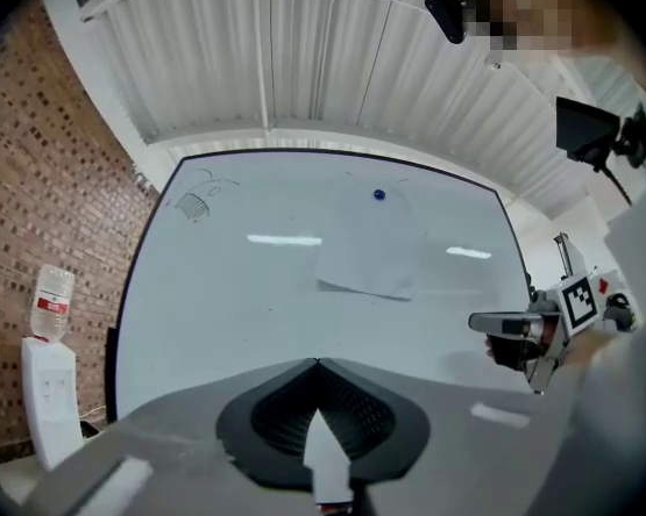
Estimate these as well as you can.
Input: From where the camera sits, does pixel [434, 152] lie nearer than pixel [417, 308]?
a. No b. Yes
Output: a
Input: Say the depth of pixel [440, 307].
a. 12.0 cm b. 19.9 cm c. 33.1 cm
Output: c
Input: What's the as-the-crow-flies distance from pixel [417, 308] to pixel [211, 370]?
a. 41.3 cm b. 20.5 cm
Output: a
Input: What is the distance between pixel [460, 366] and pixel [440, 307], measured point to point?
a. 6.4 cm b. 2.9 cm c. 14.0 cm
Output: c
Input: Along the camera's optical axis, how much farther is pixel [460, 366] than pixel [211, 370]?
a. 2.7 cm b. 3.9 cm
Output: b
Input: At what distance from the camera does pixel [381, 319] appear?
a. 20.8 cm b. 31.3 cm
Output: b
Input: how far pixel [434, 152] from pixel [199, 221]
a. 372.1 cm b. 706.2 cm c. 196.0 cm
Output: c
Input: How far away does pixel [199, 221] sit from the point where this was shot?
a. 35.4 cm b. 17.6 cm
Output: a
